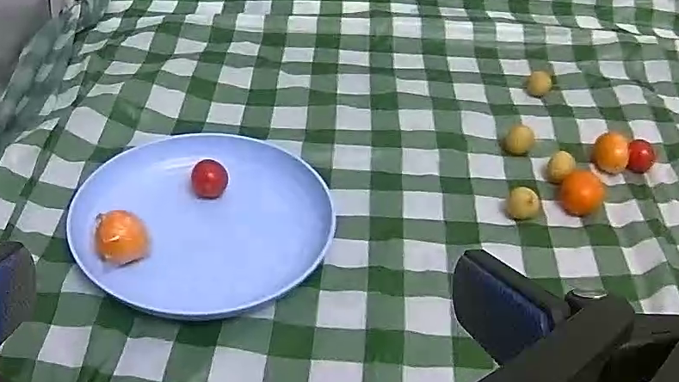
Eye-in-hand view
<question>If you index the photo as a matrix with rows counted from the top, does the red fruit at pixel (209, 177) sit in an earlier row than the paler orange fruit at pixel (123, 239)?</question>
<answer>yes</answer>
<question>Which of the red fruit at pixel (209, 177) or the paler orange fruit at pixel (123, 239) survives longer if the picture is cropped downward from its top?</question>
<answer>the paler orange fruit</answer>
